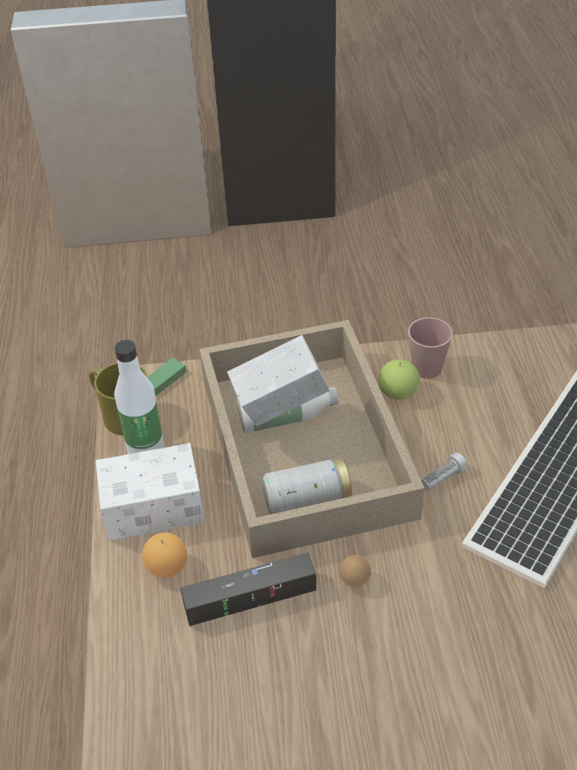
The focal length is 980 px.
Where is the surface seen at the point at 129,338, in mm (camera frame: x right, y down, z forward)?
(-439, -130, 2696)

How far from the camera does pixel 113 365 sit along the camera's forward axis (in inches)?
62.78

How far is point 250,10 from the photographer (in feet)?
8.400

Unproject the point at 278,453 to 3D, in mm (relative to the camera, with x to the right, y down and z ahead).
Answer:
(-16, 109, 1559)

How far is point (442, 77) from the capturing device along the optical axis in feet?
11.999

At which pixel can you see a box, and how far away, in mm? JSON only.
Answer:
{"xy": [149, 492], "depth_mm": 1417}

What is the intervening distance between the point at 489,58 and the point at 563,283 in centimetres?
135.7

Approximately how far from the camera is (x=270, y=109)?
109.06 inches

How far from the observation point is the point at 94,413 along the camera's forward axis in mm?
2499

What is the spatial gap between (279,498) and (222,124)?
64.83 inches

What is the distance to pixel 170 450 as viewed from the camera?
1471 mm

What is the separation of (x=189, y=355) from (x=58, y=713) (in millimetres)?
1035

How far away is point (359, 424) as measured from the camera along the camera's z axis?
159.7cm

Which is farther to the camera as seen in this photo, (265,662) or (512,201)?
(512,201)

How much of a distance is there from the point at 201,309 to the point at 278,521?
1.470 metres

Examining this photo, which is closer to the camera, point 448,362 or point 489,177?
point 448,362

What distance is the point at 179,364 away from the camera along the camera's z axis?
1.689m
